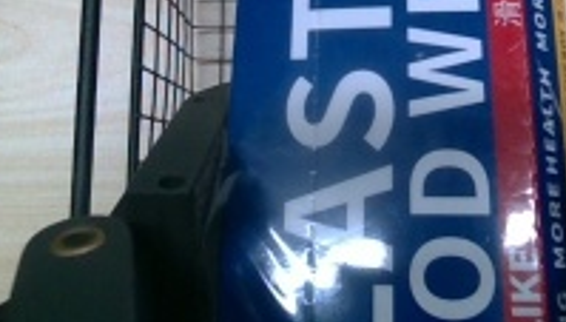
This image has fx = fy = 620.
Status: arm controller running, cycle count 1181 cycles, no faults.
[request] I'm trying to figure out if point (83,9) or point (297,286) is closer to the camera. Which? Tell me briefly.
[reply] Point (297,286), by the look of it.
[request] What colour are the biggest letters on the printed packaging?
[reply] White or pale grey.
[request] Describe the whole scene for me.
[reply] A shiny blue box with large pale lettering is seen up close, turned so its text runs sideways, with more printed packaging along the right edge. To its left are dark gripper parts and a black wire basket, with a pale wood-like surface behind them.
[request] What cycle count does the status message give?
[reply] The status message gives a cycle count of 1181 cycles.
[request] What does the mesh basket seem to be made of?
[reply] It seems to be made of thin metal wire.
